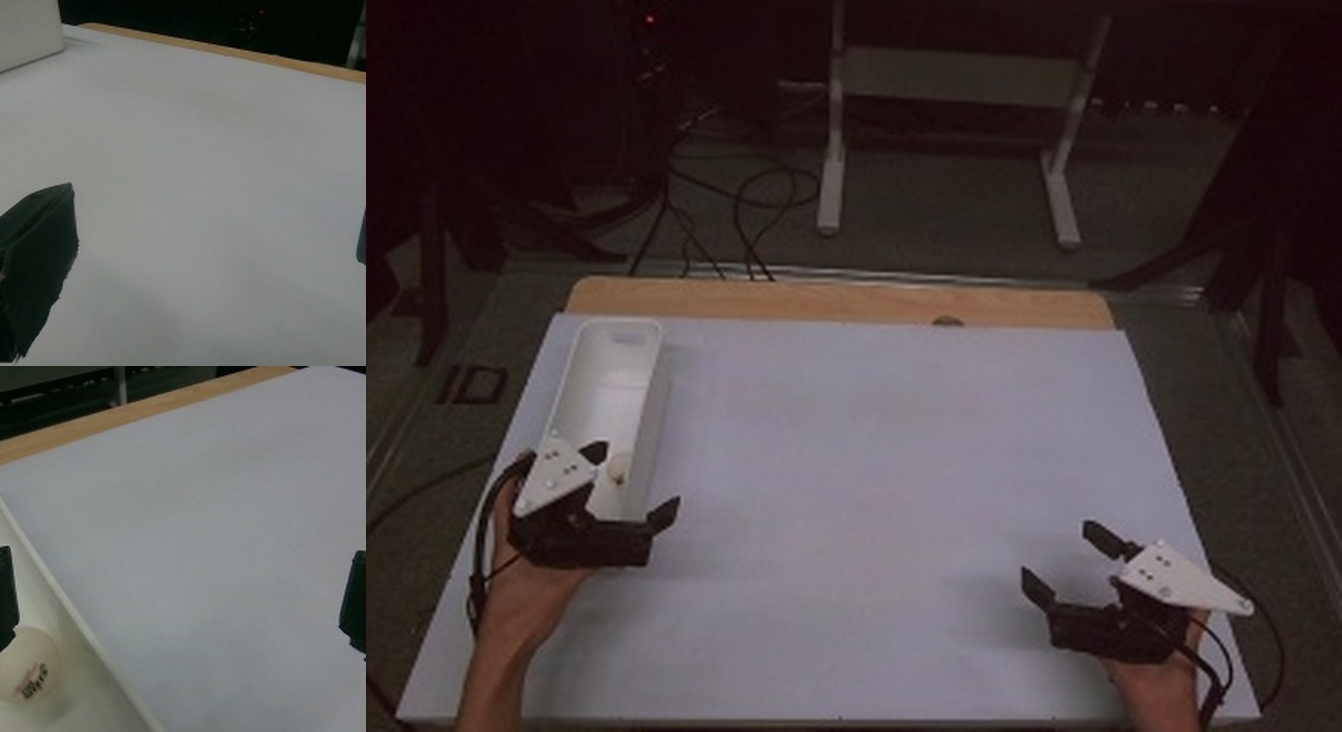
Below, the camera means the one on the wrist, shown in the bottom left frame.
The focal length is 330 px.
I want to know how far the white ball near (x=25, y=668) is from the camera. Approximately 17.5 cm.
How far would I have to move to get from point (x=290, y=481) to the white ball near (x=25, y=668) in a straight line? Somewhere around 29.8 cm.
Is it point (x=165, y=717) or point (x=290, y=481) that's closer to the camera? Closer: point (x=165, y=717)
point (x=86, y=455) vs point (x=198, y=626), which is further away Point (x=86, y=455) lies farther out.
